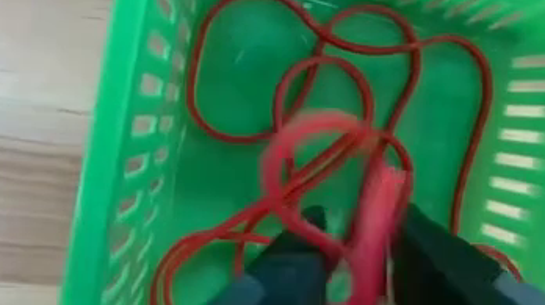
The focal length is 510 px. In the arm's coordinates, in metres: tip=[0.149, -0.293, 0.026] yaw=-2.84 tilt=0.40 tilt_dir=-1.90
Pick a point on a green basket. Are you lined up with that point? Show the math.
Green basket: pixel (433, 93)
Spot straight below the gripper: (327, 202)
Error right in the image ~ 0.030 m
Error up in the image ~ 0.030 m
Image right, in the arm's axes = (cos(yaw), sin(yaw)) = (cos(-2.84), sin(-2.84)) = (-0.955, -0.297)
Image up, in the arm's axes = (-sin(yaw), cos(yaw)) = (0.297, -0.955)
Move = error right * image right + error up * image up = 0.030 * (-0.955, -0.297) + 0.030 * (0.297, -0.955) = (-0.020, -0.038) m
Target = tip + move = (0.149, -0.293) + (-0.020, -0.038) = (0.129, -0.331) m
Distance to move = sqrt((-0.020)**2 + (-0.038)**2) = 0.043 m
Lined up (within 0.02 m)? 0.043 >= 0.02, so no
